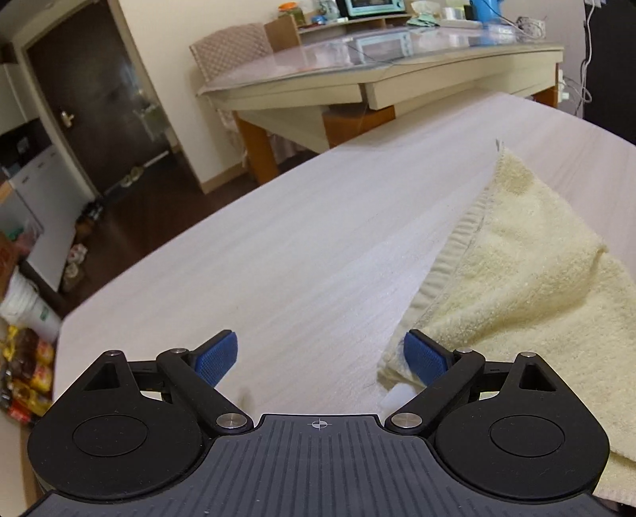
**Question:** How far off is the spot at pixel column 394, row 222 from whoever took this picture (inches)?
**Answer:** Approximately 9.4 in.

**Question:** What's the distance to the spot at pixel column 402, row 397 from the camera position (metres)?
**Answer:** Around 0.143 m.

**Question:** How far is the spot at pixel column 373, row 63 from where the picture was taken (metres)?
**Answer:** It's about 0.325 m away.

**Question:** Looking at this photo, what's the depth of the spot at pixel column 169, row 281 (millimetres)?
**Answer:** 259 mm.

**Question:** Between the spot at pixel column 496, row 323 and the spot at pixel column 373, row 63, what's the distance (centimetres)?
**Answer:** About 34.8 cm, straight-line.

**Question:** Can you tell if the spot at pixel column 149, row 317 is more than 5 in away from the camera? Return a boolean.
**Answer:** True

